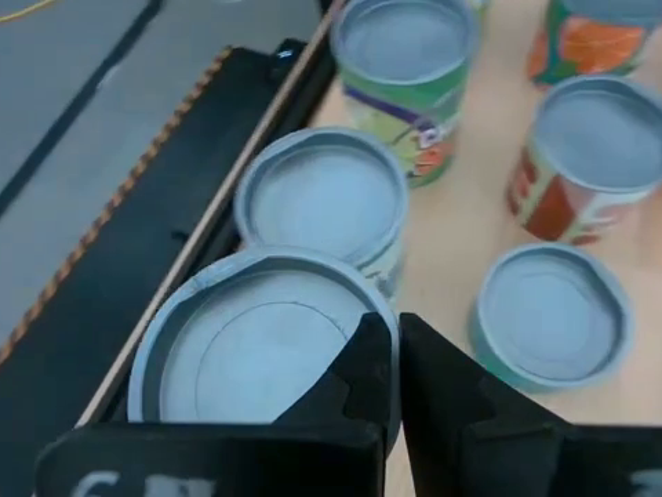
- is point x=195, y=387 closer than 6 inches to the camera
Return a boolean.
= true
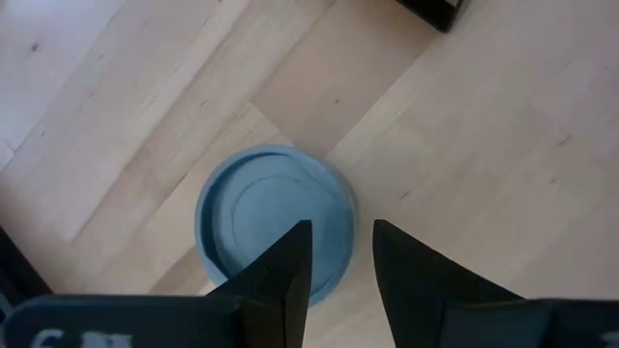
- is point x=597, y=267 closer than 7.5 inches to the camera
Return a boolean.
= true
